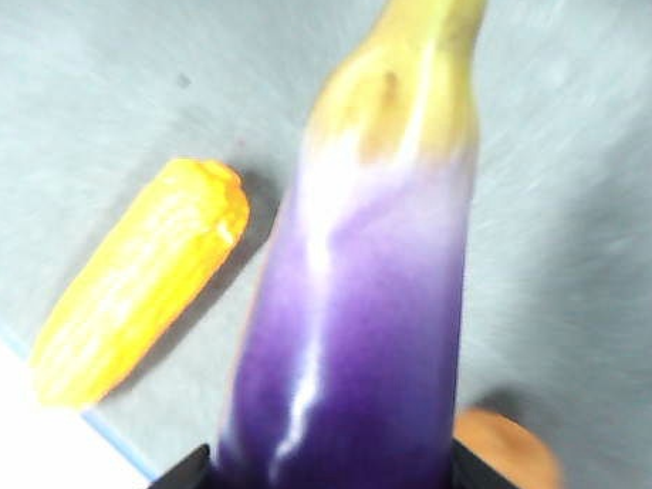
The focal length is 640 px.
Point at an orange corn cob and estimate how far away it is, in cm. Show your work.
Position in the image: (186, 219)
Edges: (45, 402), (227, 168)
Apparent span = √((227 - 45)² + (402 - 168)²) = 296 px
Real span ≈ 12.9 cm
Distance = focal length × real span / apparent span = 640 × 12.9 / 296 = 27.9 cm
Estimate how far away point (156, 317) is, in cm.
27.5
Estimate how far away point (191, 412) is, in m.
0.298
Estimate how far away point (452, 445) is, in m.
0.107
